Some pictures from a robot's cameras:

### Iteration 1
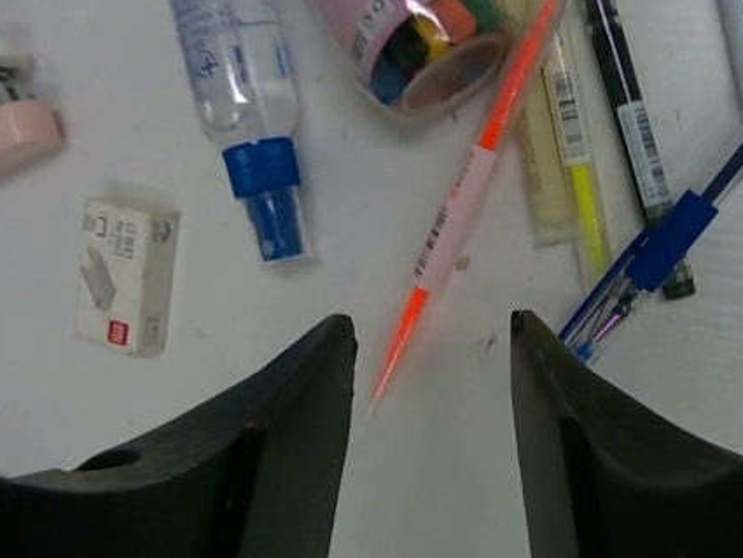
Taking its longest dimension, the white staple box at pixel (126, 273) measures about 6cm.
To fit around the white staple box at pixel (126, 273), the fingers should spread 3cm.

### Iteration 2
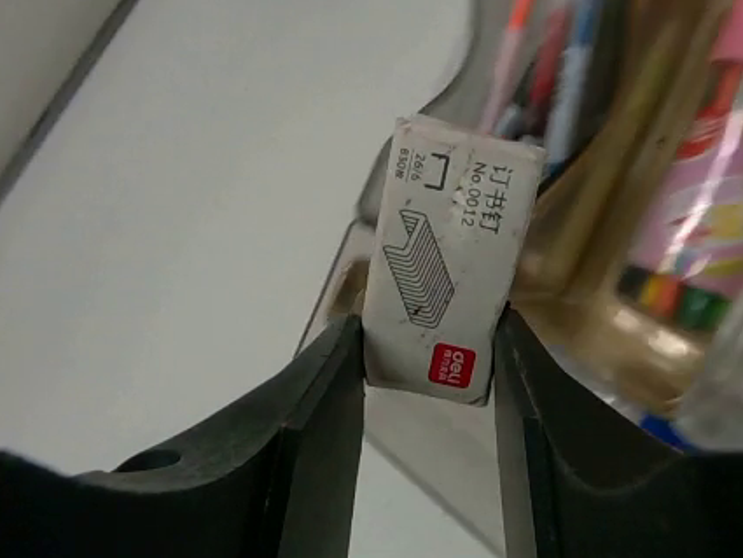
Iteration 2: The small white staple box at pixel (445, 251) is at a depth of 13cm.
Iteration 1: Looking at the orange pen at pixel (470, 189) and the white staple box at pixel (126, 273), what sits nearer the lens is the orange pen.
